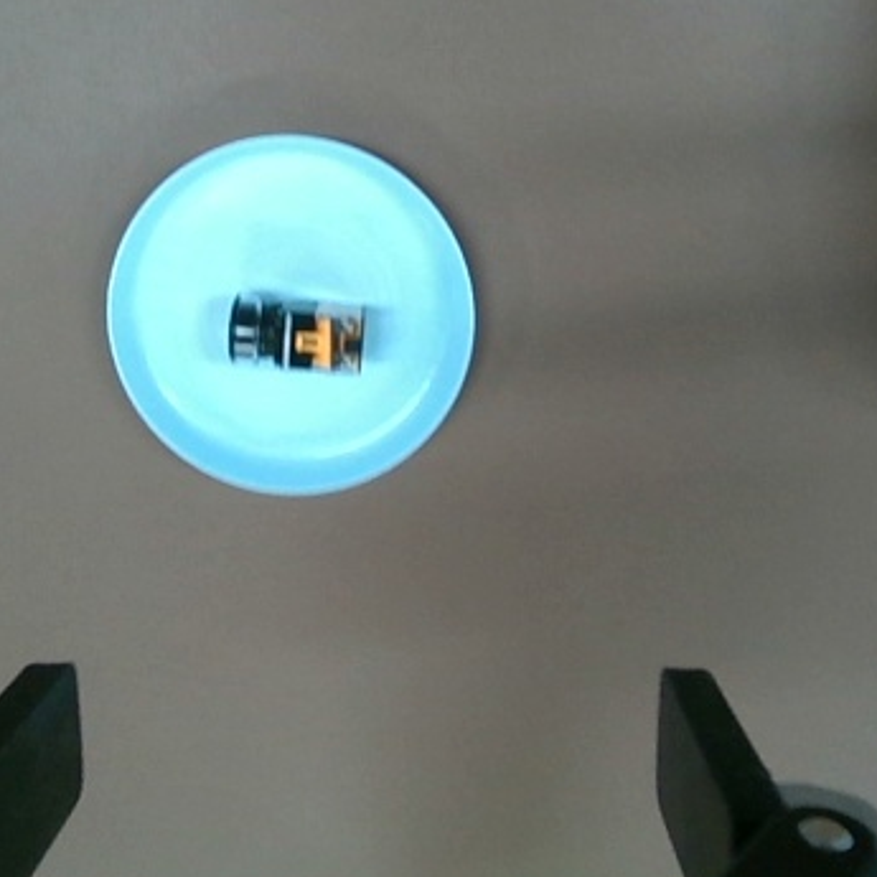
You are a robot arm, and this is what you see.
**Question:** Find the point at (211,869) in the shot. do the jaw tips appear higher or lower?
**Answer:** higher

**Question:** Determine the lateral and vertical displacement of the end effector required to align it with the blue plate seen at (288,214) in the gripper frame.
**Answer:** left by 6.2 centimeters / up by 10.2 centimeters

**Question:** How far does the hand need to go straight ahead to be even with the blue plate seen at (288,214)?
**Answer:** 34.7 centimeters

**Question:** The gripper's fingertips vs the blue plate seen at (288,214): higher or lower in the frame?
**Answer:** lower

